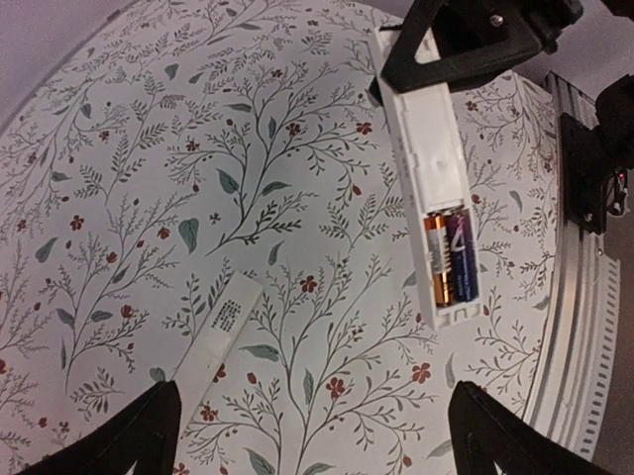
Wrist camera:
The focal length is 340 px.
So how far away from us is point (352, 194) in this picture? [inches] Looks like 12.5 inches.
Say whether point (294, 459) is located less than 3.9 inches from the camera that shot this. No
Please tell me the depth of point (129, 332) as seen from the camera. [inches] Its depth is about 9.8 inches.
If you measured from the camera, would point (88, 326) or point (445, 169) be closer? The closer one is point (445, 169).
